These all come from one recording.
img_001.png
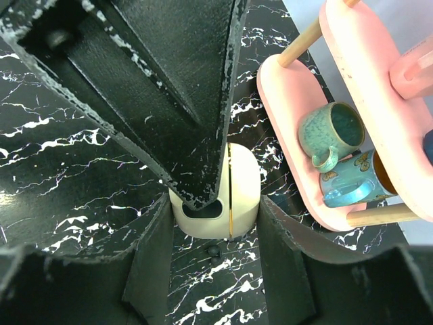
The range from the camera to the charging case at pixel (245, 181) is 12 cm.
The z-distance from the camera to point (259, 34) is 61 cm.
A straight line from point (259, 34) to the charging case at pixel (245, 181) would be 59 cm long.
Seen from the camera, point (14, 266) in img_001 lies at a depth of 4 cm.
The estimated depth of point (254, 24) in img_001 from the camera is 62 cm.
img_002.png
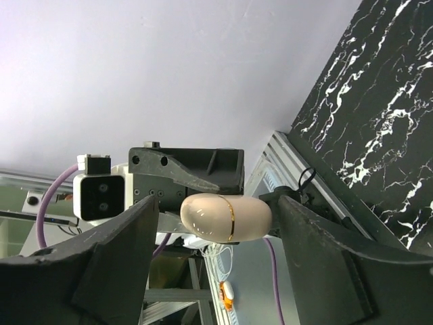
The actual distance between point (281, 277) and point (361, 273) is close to 61 cm.
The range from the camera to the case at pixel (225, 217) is 13 cm.
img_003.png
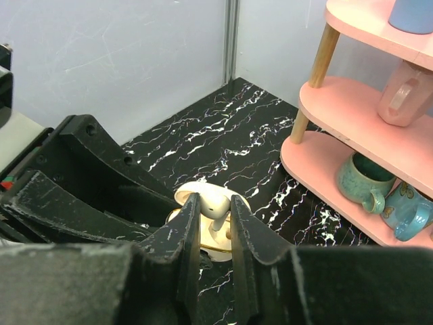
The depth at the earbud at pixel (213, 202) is 15 cm.
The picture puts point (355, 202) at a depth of 56 cm.
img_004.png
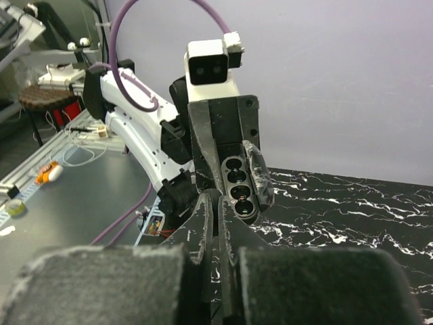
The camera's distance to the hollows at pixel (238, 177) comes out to 24 cm.
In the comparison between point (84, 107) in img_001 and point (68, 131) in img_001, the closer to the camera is point (84, 107) in img_001.
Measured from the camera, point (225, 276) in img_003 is 49 cm away.
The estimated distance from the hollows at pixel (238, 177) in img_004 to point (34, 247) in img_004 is 58 cm.
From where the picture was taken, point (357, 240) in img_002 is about 8 cm away.
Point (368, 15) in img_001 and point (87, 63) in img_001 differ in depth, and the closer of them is point (87, 63) in img_001.
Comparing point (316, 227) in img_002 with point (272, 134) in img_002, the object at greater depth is point (272, 134) in img_002.
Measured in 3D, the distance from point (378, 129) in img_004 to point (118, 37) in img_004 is 77 cm.
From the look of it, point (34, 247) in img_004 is 58 cm from the camera.
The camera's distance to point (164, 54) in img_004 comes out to 73 cm.
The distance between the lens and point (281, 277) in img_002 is 61 cm.
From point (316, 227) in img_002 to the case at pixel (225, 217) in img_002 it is 5 cm.
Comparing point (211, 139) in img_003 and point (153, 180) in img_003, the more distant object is point (211, 139) in img_003.
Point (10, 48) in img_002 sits 51 cm from the camera.
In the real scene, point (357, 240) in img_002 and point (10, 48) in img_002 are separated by 67 cm, point to point.
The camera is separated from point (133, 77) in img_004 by 49 cm.
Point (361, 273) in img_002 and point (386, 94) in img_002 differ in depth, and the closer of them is point (361, 273) in img_002.
